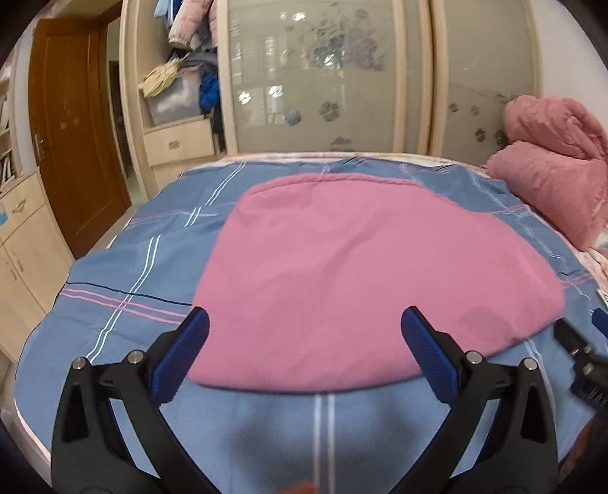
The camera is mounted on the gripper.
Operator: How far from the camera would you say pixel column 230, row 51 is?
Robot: approximately 27.9 inches
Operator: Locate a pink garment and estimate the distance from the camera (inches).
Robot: column 365, row 281, 9.1 inches
